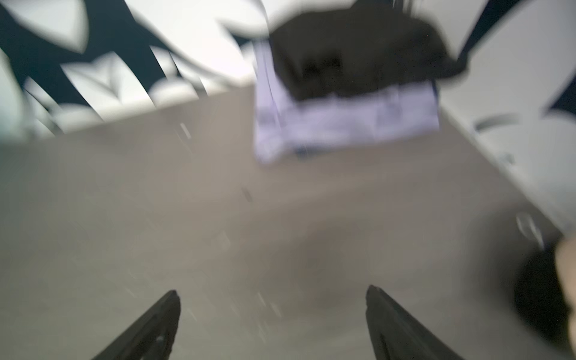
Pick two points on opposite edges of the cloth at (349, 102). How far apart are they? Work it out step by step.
True size: about 22.3 cm
Opposite edges: (255, 102), (436, 102)
Size in pixels = 436 - 255 = 181 px
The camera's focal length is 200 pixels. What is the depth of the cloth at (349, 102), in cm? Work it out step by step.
Distance from the camera = focal length * true size / size in pixels = 200 * 22.3 / 181 = 24.6 cm
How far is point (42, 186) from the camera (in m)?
0.322
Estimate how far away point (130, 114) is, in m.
0.396
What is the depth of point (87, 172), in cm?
32.4
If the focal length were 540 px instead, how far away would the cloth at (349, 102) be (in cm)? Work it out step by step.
Distance from the camera = focal length * true size / size in pixels = 540 * 22.3 / 181 = 66.5 cm
